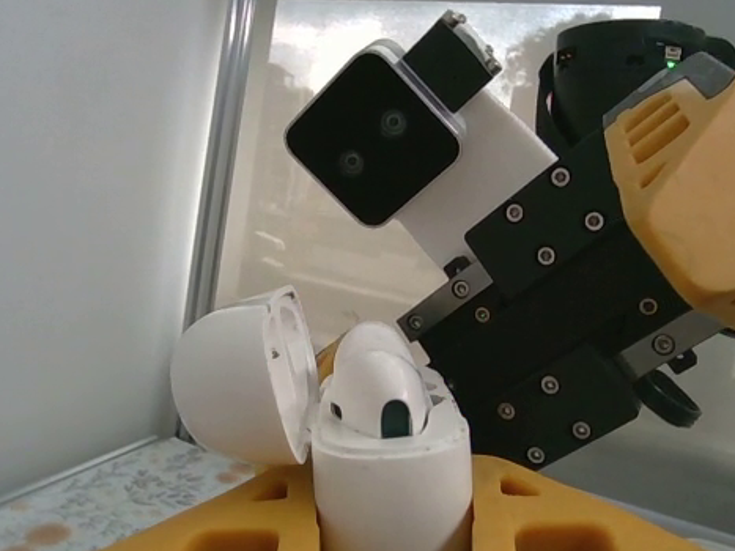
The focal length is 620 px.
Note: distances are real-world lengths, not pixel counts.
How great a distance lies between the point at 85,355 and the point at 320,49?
0.532m

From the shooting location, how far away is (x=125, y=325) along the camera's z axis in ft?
2.815

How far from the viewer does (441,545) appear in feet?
0.238

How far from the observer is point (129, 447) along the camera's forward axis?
2.846ft

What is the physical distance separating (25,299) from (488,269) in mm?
683

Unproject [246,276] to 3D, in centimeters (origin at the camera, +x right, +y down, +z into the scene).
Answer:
(-18.8, 0.1, 97.4)

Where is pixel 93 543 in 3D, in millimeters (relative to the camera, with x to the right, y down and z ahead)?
(-277, 271, 635)

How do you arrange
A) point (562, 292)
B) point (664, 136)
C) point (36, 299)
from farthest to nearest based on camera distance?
point (36, 299) > point (562, 292) > point (664, 136)

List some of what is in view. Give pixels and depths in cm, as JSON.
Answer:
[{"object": "white earbud", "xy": [372, 378], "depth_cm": 7.7}]

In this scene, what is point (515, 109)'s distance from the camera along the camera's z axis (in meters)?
0.801

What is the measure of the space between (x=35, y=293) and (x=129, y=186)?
0.179 metres

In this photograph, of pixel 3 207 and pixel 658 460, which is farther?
pixel 658 460

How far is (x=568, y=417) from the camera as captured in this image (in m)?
0.172

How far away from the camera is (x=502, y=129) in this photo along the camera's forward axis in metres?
0.188

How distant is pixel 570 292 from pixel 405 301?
70.6cm

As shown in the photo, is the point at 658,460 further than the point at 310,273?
No

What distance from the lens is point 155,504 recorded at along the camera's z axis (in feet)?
2.379

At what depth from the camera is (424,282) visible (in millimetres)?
864
